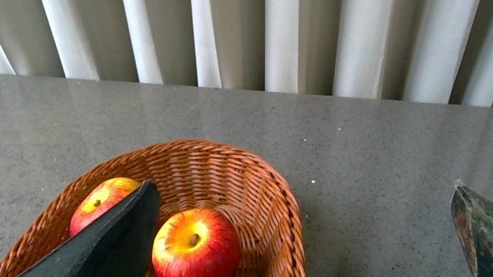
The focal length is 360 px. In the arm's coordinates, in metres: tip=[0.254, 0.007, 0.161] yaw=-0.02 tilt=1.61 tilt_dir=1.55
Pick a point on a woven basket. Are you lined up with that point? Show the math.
Woven basket: at (203, 174)
Spot straight below the gripper: below the image
Offset right in the image ≈ -0.077 m
Offset up in the image ≈ 0.256 m
Image right, in the arm's axes = (cos(yaw), sin(yaw)) = (cos(-0.02), sin(-0.02)) = (1.000, -0.020)
Image up, in the arm's axes = (-sin(yaw), cos(yaw)) = (0.020, 1.000)
Move = offset right × image right + offset up × image up = -0.077 × (1.000, -0.020) + 0.256 × (0.020, 1.000) = (-0.072, 0.258) m
Goal = tip + move = (0.254, 0.007) + (-0.072, 0.258) = (0.182, 0.265) m
Length of the move = √((-0.072)² + 0.258²) = 0.268 m
Lined up (within 0.02 m)? 0.268 ≥ 0.02, so no
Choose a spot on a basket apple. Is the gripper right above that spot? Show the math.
Basket apple: at (195, 257)
Spot straight below the gripper: below the image
Offset right in the image ≈ -0.059 m
Offset up in the image ≈ 0.112 m
Image right, in the arm's axes = (cos(yaw), sin(yaw)) = (cos(-0.02), sin(-0.02)) = (1.000, -0.020)
Image up, in the arm's axes = (-sin(yaw), cos(yaw)) = (0.020, 1.000)
Move = offset right × image right + offset up × image up = -0.059 × (1.000, -0.020) + 0.112 × (0.020, 1.000) = (-0.057, 0.113) m
Goal = tip + move = (0.254, 0.007) + (-0.057, 0.113) = (0.197, 0.120) m
Length of the move = √((-0.057)² + 0.113²) = 0.127 m
Lined up (within 0.02 m)? 0.127 ≥ 0.02, so no
